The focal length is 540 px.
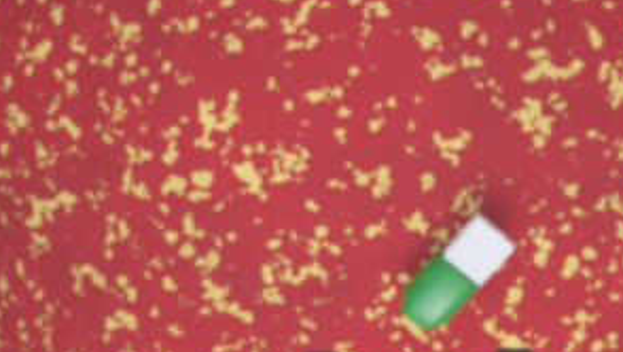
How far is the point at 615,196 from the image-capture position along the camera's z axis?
0.163 m

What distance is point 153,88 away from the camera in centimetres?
18.9

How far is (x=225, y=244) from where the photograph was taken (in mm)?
193

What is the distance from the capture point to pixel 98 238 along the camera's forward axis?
0.204 metres

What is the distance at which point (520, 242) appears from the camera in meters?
0.173

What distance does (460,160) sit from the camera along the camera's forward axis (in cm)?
17.2

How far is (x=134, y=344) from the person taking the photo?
0.686ft

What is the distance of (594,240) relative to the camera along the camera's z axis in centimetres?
16.7

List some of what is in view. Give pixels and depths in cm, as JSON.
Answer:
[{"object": "plug", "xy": [454, 274], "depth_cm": 16.5}]
